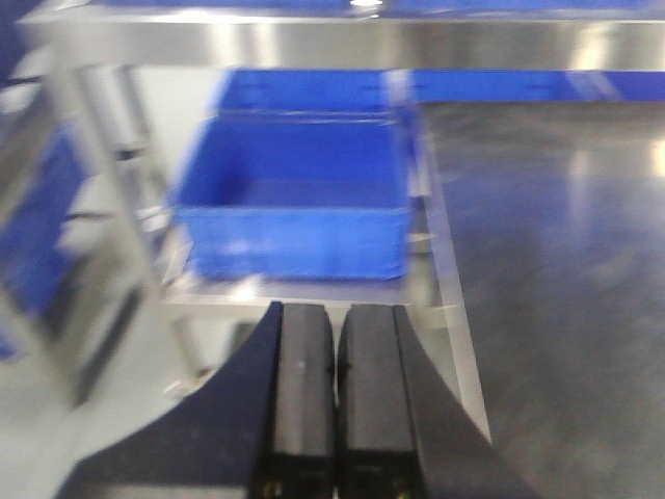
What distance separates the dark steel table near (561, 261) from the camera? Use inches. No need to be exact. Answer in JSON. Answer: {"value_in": 17}
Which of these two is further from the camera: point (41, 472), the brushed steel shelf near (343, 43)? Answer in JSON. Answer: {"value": "point (41, 472)"}
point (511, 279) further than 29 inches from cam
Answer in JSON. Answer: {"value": false}
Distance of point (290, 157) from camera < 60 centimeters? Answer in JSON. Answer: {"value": false}
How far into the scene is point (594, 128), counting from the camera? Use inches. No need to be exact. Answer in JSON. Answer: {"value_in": 23}
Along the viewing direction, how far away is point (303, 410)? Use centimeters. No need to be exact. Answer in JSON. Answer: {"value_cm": 9}
